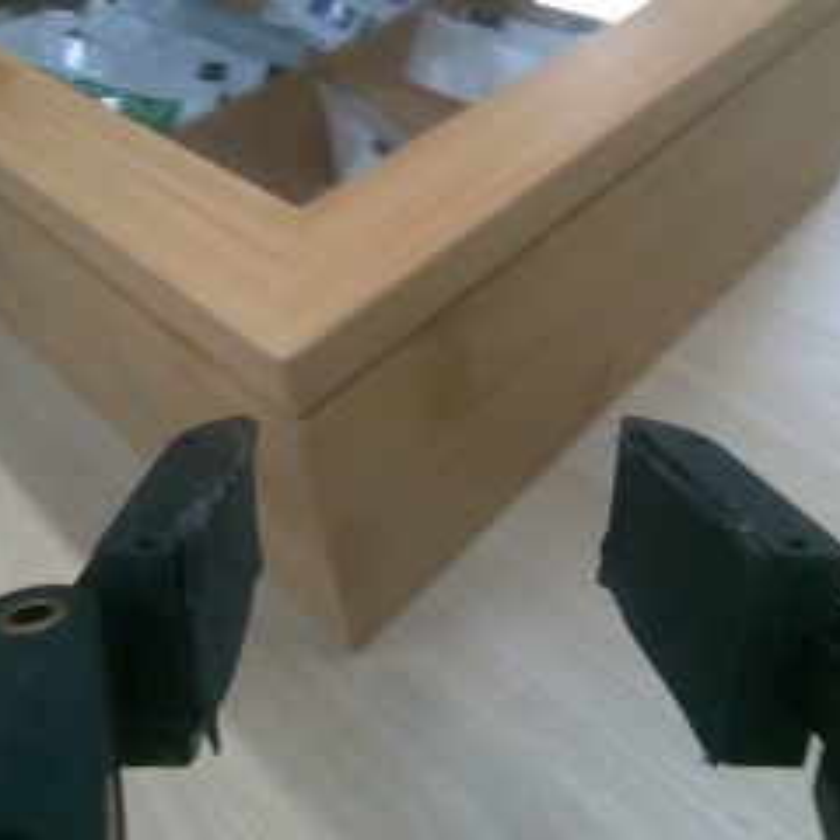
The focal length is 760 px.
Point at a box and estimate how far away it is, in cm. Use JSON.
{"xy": [421, 309], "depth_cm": 11.2}
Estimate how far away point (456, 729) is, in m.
0.151
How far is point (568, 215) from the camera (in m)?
0.129
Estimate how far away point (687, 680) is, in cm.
8.0
